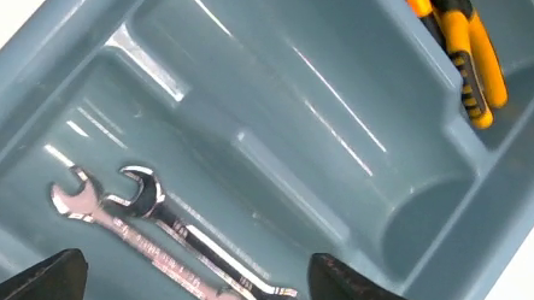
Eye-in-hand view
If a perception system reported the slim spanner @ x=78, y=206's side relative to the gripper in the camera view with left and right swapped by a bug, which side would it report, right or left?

Right

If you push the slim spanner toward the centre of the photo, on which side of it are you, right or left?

Left

